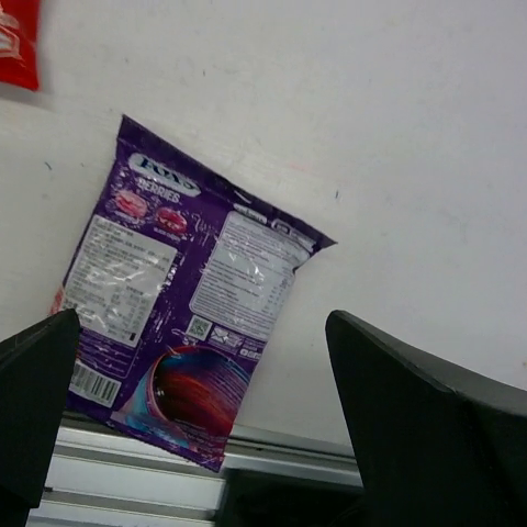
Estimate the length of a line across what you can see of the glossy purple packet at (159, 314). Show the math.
Physical size ≈ 15.2 cm
Edge pixels: (105, 423), (227, 182)
Size in pixels = √((227 - 105)² + (423 - 182)²) = 270 px
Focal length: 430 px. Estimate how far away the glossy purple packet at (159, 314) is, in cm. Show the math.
Depth = focal length · physical size / size in pixels = 430 · 15.2 / 270 = 24.2 cm
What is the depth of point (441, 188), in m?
0.294
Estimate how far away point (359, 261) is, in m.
0.288
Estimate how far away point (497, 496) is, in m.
0.065
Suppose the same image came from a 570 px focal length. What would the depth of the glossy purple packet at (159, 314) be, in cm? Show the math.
Depth = focal length · physical size / size in pixels = 570 · 15.2 / 270 = 32.1 cm
